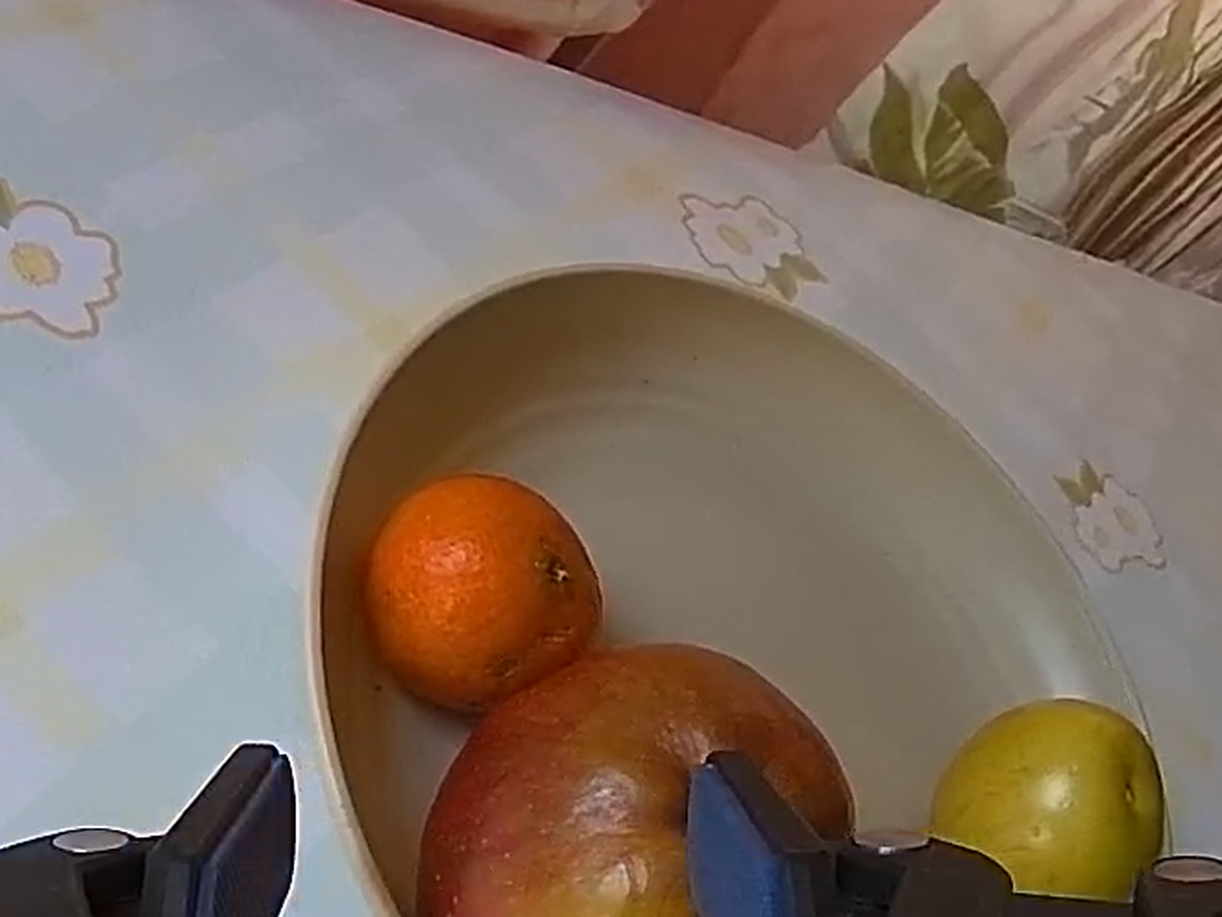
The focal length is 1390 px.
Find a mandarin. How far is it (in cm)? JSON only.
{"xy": [483, 590], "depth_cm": 21.1}
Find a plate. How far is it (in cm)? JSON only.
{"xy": [880, 387], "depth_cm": 29.9}
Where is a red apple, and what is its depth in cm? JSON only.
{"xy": [585, 868], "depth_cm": 16.7}
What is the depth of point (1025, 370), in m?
0.397
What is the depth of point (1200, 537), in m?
0.396
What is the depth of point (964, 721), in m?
0.284
